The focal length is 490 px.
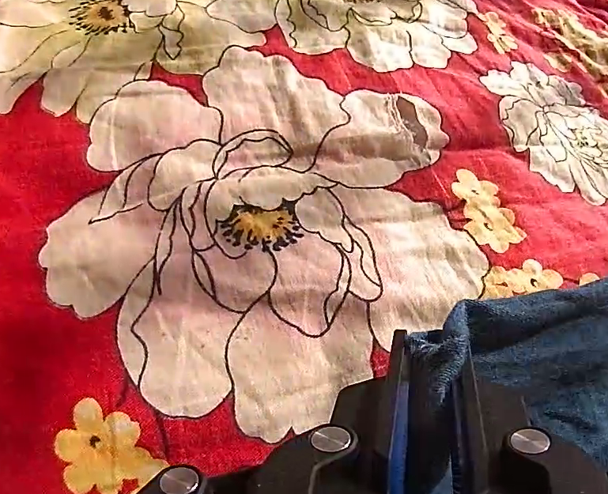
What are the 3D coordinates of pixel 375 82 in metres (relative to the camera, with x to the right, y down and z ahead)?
(0.032, -0.078, 0.222)

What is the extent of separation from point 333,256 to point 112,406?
0.294 ft

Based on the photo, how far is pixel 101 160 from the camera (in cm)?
17.1

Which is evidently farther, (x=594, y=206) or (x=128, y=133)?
(x=594, y=206)

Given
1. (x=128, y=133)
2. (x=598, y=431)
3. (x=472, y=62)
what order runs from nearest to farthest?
(x=598, y=431), (x=128, y=133), (x=472, y=62)

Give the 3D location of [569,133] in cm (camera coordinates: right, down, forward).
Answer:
(15.2, -6.7, 24.7)

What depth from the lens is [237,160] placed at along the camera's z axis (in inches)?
7.24

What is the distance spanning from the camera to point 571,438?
133mm

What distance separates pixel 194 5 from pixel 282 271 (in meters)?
0.16

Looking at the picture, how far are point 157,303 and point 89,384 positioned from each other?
34 millimetres

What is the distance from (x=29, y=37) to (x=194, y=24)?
0.08 meters

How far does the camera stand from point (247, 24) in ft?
0.76

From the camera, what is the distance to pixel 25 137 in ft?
0.54

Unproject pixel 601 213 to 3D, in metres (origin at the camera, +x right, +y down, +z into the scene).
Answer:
(0.152, -0.017, 0.217)

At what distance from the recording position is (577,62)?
0.29m

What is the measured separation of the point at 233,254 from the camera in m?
0.16

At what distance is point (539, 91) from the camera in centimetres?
26.3

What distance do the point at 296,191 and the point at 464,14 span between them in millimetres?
195

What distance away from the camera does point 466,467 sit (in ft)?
0.24

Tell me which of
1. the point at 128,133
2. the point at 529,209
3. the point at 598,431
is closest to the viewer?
the point at 598,431

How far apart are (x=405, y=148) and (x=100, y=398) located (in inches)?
6.09

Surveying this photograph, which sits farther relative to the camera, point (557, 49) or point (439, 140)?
point (557, 49)

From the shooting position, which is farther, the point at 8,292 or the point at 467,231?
the point at 467,231
